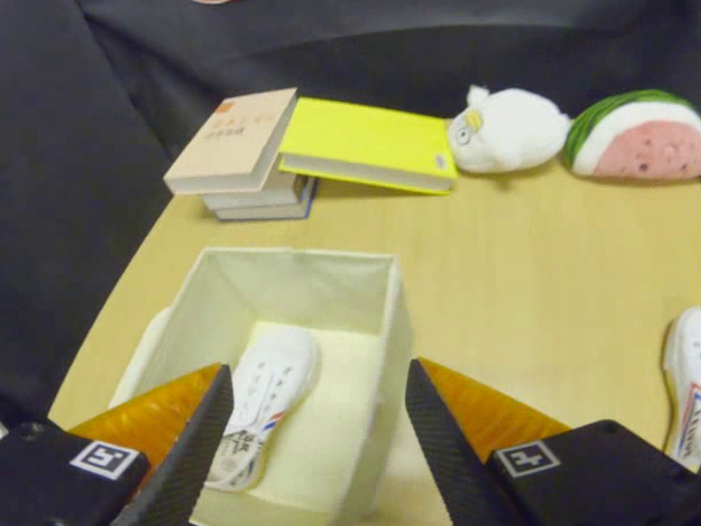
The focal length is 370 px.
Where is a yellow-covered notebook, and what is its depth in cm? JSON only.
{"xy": [350, 141], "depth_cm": 53.7}
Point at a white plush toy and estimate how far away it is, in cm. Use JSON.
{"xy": [508, 130], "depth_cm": 48.0}
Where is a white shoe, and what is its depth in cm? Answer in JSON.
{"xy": [273, 377], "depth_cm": 33.3}
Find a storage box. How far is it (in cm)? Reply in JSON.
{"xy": [252, 291], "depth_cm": 36.4}
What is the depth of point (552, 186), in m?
0.50
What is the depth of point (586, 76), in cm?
57.2
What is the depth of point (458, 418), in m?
0.10
